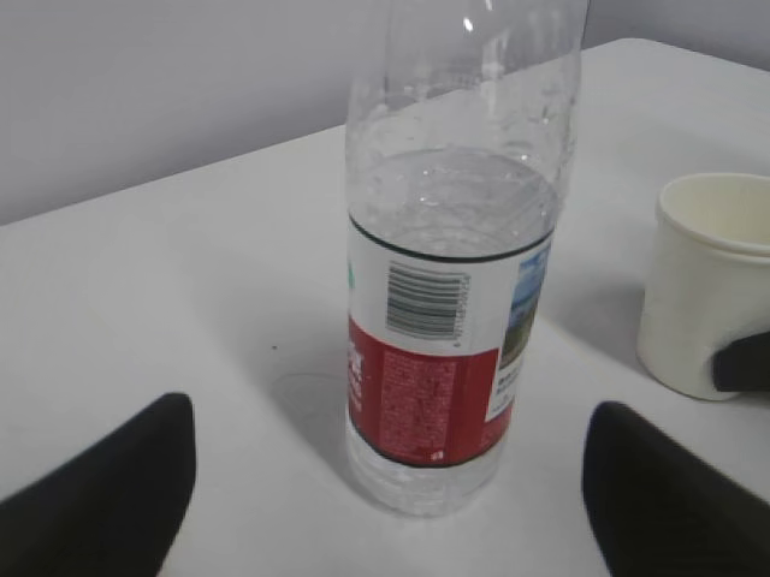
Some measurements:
(1) If this were one lens of a stereo pair, which would show the smaller disparity between left and right images: the barcode or the cup?
Solution: The cup.
(2) Rebuilding this photo as paper cutout layers, should the cup be placed in front of the barcode?
Solution: No.
(3) Measured horizontally, which is nearer the left border of the photo: the cup or the barcode?
Solution: The barcode.
(4) From the camera, which is not to the right of the other, the bottle at (445, 171) or the cup?
Solution: The bottle.
